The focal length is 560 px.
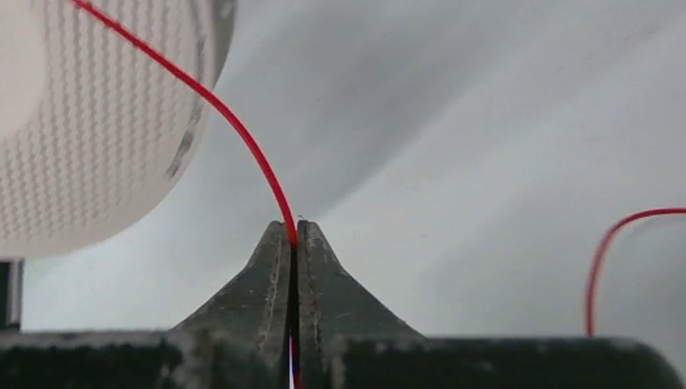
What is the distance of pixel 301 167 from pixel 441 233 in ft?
0.361

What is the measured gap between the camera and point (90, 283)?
39.9 centimetres

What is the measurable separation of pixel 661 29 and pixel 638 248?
0.361 feet

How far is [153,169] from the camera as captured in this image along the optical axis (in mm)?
201

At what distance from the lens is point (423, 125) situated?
1.015ft

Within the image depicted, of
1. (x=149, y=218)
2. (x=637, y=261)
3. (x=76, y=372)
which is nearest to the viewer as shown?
(x=76, y=372)

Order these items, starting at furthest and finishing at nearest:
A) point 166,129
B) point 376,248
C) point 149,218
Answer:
point 149,218 > point 376,248 > point 166,129

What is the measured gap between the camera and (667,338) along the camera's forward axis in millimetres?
200

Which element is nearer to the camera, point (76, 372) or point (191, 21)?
point (76, 372)

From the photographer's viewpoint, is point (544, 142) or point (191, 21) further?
point (544, 142)

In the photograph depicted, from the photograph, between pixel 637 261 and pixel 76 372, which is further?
pixel 637 261

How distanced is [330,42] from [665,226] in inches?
9.91

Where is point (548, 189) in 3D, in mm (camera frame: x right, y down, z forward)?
(88, -2, 251)

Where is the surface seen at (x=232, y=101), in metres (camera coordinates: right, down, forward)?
(-0.086, -0.072, 0.426)

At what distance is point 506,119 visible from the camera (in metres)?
0.282

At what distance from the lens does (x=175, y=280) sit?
35.2 cm

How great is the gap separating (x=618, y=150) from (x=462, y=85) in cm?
9.3

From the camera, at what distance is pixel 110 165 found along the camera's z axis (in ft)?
0.650

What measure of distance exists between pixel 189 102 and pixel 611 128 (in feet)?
0.589

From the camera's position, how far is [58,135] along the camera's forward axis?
0.189 meters

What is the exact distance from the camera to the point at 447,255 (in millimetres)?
260

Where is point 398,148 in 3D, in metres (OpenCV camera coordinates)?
(0.029, -0.026, 0.310)

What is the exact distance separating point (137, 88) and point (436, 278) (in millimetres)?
152
